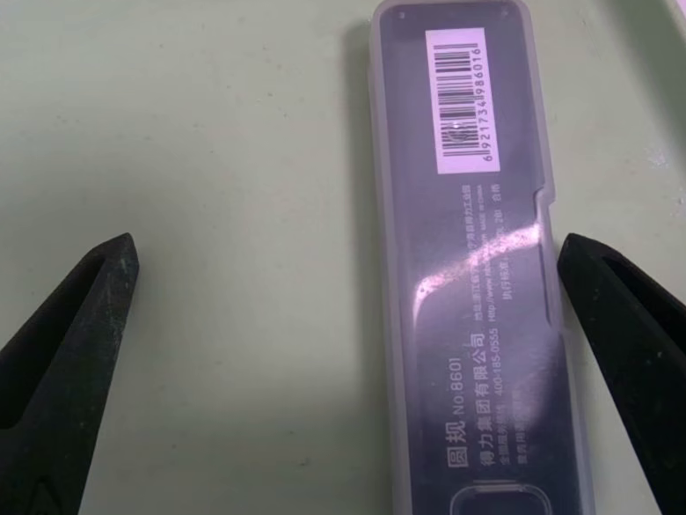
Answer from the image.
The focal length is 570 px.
Depth to the spot at pixel [38, 352], please. Somewhere near 3.3 inches.
How far is the spot at pixel [485, 408] to the spot at pixel [45, 55]? My estimate is 5.2 inches.
Estimate depth: the spot at pixel [328, 394]. Estimated at 4.8 inches.
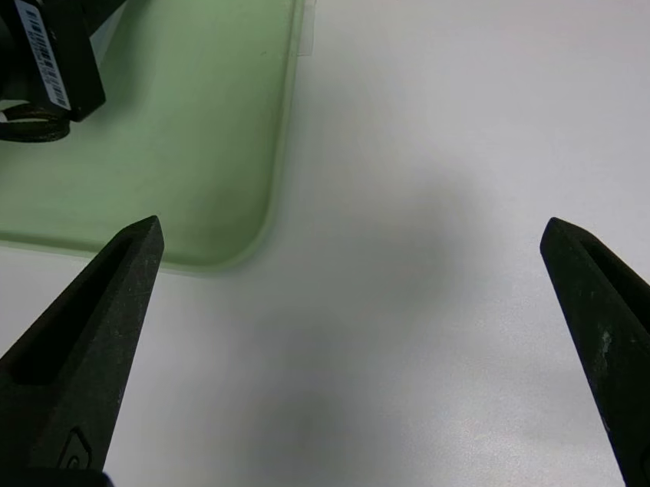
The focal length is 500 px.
Depth to the spot at pixel [420, 52], please. Somewhere near 9.1 inches.
How far is the spot at pixel [112, 451] to the spot at pixel [330, 485]? My estimate is 4.3 inches.
Estimate depth: the spot at pixel [564, 10]. Estimated at 8.8 inches.
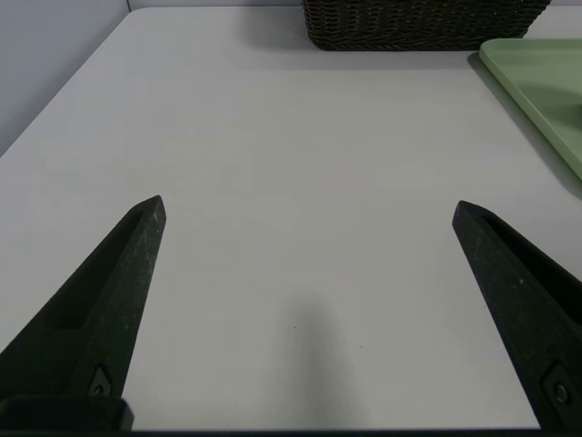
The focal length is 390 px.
Depth to the spot at pixel [473, 187], please. Somewhere near 10.7 inches.
How far is the spot at pixel [248, 359] to the spot at pixel [68, 218]? My estimate is 6.2 inches.
Estimate depth: the spot at pixel [325, 311]. Estimated at 8.0 inches.
